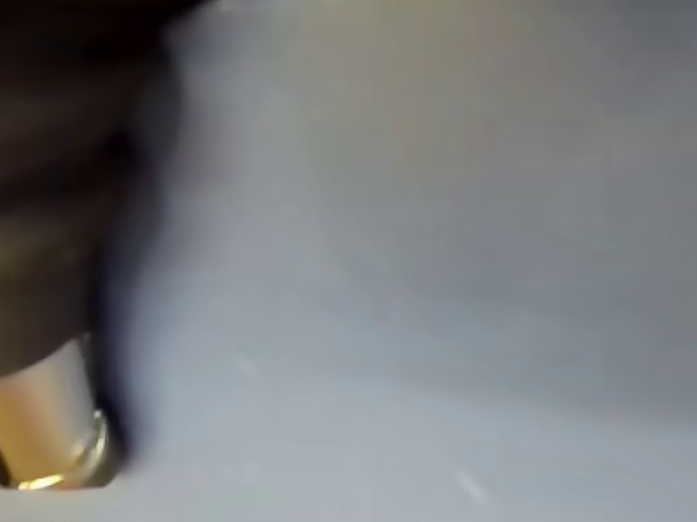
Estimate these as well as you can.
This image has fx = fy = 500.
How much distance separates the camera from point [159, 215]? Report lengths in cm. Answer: 10.4 cm
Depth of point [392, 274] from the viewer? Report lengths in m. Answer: 0.094 m
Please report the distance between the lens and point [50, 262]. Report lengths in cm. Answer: 5.8 cm
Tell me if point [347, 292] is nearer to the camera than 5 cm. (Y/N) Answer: N
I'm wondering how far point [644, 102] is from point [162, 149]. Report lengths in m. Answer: 0.075 m
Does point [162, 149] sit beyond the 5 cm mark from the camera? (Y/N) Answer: Y
